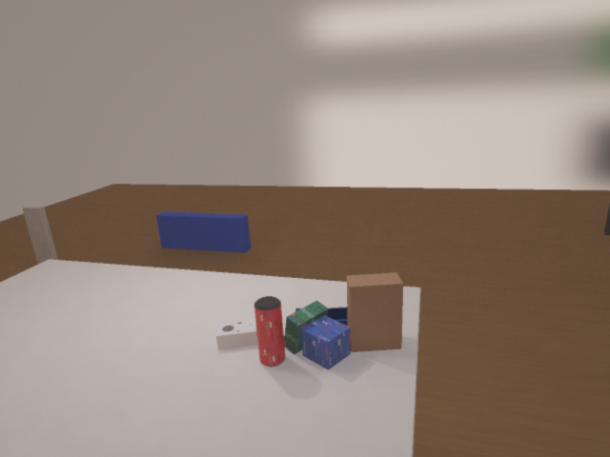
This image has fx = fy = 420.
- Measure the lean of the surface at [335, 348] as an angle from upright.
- 0°
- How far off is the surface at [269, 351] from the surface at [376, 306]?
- 23.0 cm
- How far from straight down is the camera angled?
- 71°
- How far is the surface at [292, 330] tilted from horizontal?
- 89°
